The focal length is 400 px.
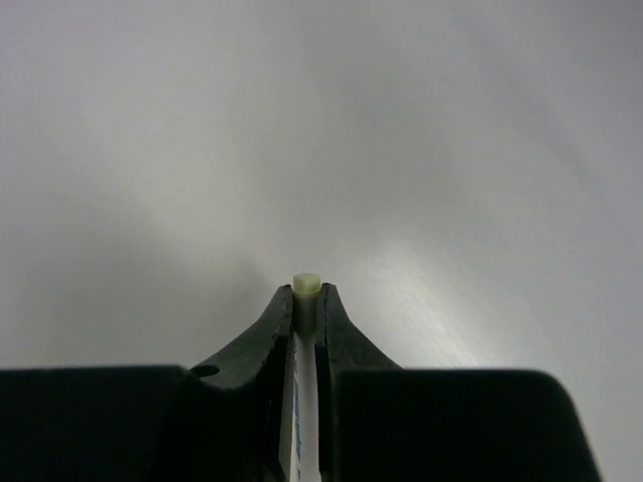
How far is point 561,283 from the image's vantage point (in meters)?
0.23

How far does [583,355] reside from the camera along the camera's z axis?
22.9 centimetres

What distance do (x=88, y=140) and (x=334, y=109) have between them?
0.439 feet

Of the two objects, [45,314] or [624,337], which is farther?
[624,337]

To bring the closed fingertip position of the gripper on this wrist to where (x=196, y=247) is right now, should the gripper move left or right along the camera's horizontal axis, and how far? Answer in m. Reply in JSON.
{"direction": "left", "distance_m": 0.061}

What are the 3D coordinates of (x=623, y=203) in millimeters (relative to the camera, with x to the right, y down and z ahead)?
(190, -26, 249)

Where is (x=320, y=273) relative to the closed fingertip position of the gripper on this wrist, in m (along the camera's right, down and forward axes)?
(0.004, -0.003, 0.066)

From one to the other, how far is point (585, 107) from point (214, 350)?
0.27 metres

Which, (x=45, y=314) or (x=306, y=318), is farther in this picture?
(x=45, y=314)

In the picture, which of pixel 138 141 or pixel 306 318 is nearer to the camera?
pixel 306 318

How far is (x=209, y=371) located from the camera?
0.242 feet

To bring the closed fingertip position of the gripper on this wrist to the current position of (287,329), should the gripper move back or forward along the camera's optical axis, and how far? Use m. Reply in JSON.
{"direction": "back", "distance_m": 0.049}

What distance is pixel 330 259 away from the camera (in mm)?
217

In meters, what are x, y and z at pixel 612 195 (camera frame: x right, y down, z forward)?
(0.183, -0.031, 0.248)

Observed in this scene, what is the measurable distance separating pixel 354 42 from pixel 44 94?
17.4 centimetres

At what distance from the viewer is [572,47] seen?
0.26 m

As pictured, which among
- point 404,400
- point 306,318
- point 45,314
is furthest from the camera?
point 45,314

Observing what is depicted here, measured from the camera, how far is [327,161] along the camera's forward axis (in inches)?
8.86

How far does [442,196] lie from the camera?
0.760ft

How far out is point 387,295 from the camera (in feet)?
0.72

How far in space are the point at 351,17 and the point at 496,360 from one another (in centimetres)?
22.0

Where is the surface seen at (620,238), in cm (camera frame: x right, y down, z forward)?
(18.5, -0.3, 24.4)

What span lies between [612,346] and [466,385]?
26.0 centimetres

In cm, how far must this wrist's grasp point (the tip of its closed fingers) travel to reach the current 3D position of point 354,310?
7.1

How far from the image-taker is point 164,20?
22.3cm

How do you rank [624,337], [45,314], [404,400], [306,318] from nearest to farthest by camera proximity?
1. [404,400]
2. [306,318]
3. [45,314]
4. [624,337]

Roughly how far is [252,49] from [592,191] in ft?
0.74
